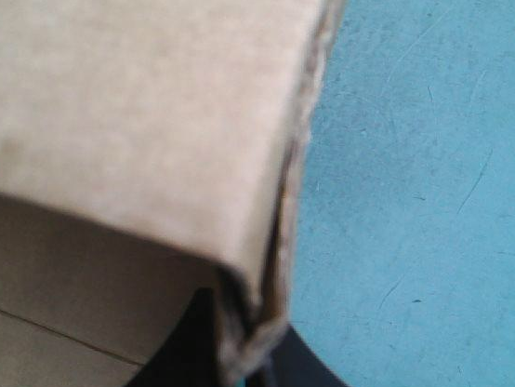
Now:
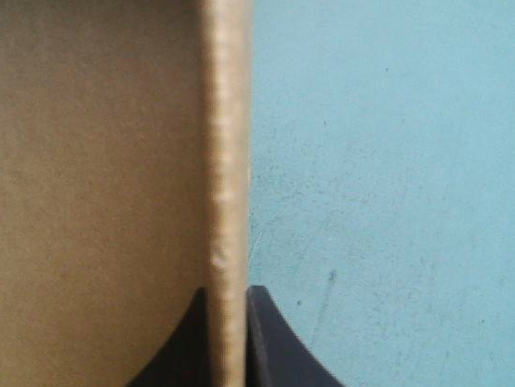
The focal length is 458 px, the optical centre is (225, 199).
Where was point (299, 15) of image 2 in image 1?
out of view
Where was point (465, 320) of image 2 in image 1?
out of view
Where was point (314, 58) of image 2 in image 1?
out of view
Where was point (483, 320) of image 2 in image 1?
out of view
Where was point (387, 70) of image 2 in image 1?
out of view
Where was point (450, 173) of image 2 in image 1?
out of view
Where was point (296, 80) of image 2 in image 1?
out of view
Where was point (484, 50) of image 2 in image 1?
out of view
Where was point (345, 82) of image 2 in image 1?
out of view
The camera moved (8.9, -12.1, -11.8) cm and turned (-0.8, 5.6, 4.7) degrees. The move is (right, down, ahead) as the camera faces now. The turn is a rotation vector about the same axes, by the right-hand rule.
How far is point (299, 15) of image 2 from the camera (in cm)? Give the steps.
Match in image 1: out of view, so can't triangulate
Estimated depth ≈ 46.5 cm
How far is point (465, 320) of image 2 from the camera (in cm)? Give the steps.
Match in image 1: out of view, so can't triangulate
Estimated depth ≈ 39.6 cm
